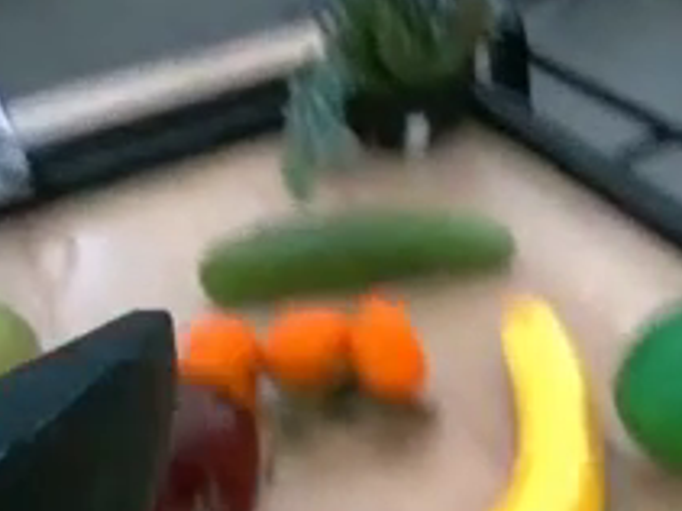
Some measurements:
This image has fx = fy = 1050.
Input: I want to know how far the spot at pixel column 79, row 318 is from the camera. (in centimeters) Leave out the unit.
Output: 57.3
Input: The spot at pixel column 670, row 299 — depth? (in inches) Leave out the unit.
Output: 20.1
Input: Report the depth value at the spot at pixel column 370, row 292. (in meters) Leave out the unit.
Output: 0.551
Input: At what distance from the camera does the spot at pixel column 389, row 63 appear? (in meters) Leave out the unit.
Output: 0.624
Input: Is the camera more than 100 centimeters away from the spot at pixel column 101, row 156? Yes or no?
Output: no
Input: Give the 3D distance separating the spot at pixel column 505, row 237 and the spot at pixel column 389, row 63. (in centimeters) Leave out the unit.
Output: 14.4
